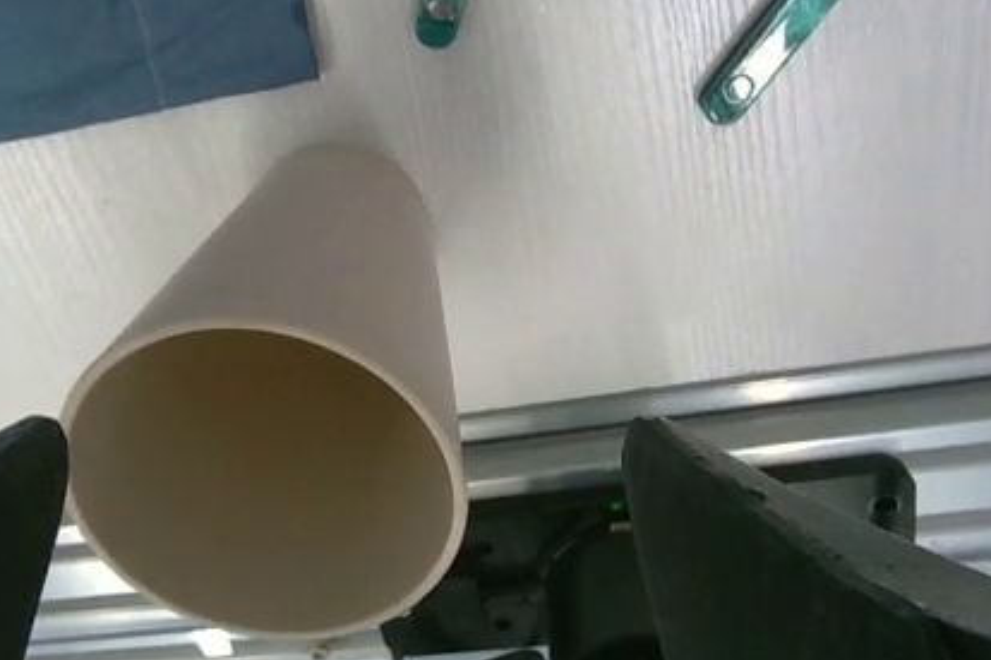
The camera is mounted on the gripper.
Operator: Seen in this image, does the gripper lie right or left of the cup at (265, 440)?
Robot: right
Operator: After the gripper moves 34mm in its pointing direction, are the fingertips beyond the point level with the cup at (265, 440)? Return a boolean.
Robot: false
